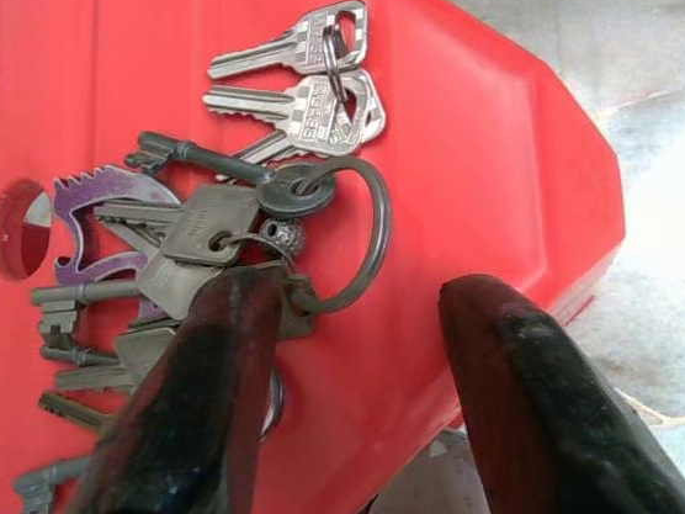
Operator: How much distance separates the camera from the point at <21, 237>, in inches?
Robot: about 6.7 in
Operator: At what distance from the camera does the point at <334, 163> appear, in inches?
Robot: about 4.5 in
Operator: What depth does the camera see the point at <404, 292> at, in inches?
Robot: about 4.4 in
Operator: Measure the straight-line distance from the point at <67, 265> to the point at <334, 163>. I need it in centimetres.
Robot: about 8.9 cm
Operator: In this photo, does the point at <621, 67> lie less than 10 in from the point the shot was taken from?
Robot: no
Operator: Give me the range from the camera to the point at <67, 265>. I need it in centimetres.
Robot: about 14.6 cm
